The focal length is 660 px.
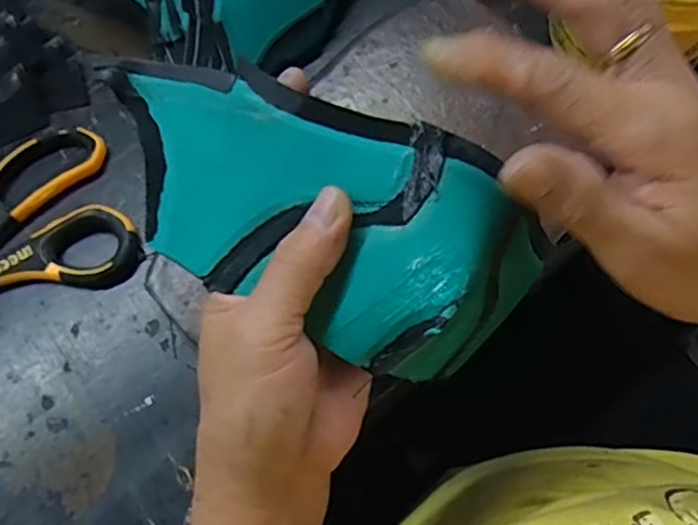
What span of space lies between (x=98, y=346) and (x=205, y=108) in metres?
0.16

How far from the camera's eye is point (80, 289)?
370mm

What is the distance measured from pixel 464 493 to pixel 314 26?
296 millimetres

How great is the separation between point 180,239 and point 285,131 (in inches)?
2.30

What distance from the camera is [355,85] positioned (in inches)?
15.62

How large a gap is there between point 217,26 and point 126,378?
20.3 centimetres

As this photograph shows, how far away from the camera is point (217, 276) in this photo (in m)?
0.25

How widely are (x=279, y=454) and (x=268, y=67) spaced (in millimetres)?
256

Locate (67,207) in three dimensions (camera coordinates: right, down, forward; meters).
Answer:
(-0.163, -0.032, 0.382)

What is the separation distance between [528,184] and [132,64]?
16.9 centimetres

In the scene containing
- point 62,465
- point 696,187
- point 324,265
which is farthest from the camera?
point 62,465

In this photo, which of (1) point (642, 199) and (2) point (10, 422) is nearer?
(1) point (642, 199)

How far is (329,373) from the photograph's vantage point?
258 millimetres

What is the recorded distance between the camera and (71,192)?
38.7cm

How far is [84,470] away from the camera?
1.101 feet

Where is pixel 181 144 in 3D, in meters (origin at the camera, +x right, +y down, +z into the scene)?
(-0.067, -0.047, 0.263)

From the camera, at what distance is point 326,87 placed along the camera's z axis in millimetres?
397

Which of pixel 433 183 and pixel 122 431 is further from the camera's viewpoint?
pixel 122 431

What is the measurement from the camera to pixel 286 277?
0.23m

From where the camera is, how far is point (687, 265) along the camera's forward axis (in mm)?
215

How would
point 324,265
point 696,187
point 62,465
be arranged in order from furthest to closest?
point 62,465 → point 324,265 → point 696,187

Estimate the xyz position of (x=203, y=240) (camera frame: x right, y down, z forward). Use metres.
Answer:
(-0.056, -0.009, 0.256)
